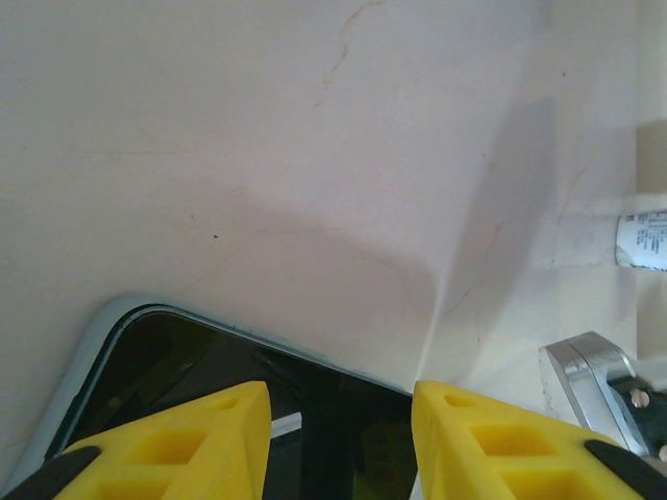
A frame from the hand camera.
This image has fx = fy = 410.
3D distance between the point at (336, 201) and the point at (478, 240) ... 13 centimeters
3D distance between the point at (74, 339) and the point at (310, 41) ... 14 centimeters
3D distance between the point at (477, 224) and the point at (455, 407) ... 20 centimeters
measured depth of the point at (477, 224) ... 26 centimeters
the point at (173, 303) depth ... 13 centimeters
